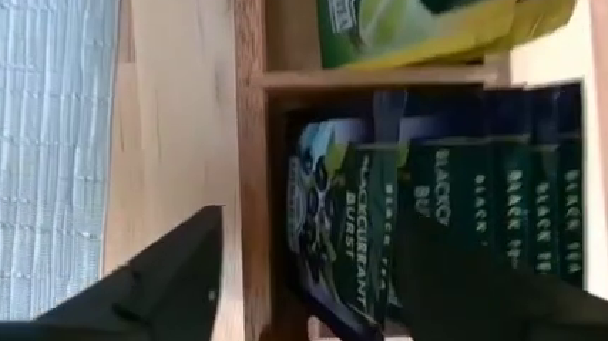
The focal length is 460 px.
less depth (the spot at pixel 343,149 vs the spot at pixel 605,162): the spot at pixel 343,149
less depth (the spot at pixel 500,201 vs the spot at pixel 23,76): the spot at pixel 500,201
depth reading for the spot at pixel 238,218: 183 mm
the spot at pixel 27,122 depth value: 178 mm
